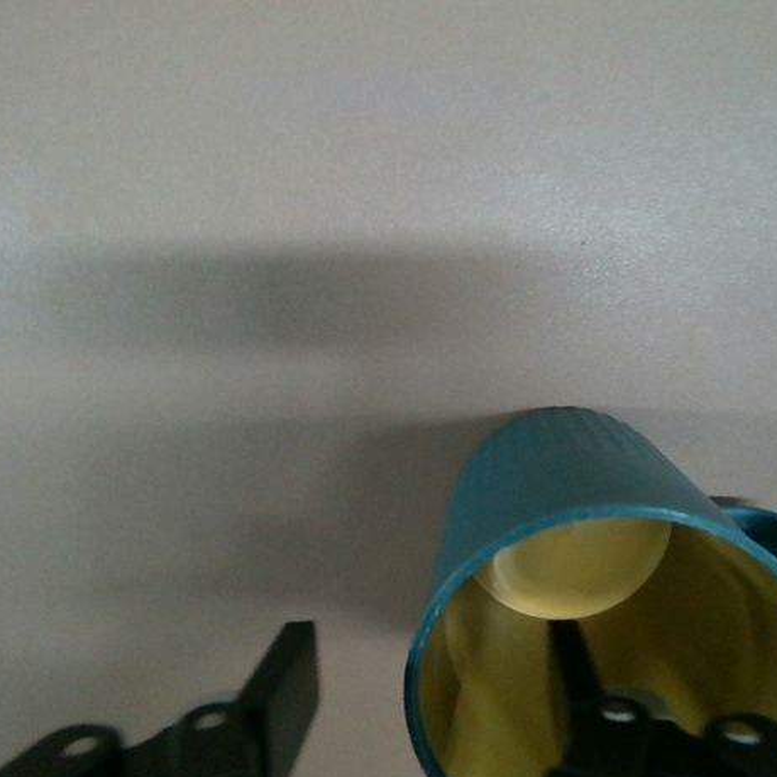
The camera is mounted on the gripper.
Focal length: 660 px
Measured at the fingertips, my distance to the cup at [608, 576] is 7.4cm.
